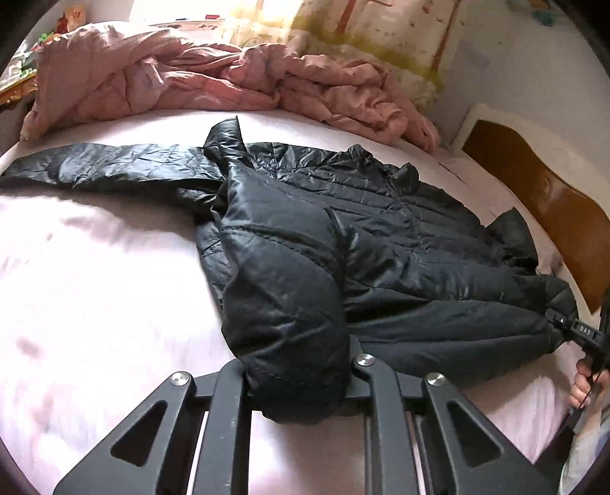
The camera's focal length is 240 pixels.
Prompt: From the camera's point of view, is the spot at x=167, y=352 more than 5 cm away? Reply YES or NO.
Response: YES.

